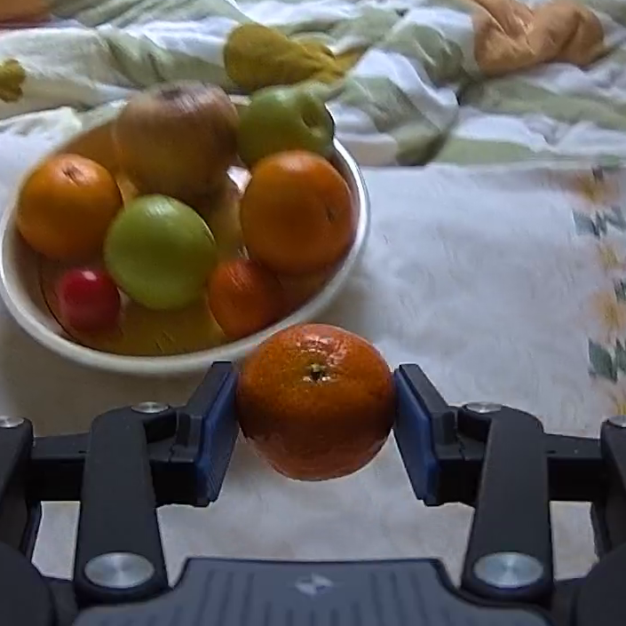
Suppose the green apple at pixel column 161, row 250 gets flicked horizontally so it crosses the whole picture before leaving. Does it go right or left?
right
Would a gripper entering from the right border of the photo reach the green apple sooner than one entering from the left border?
no
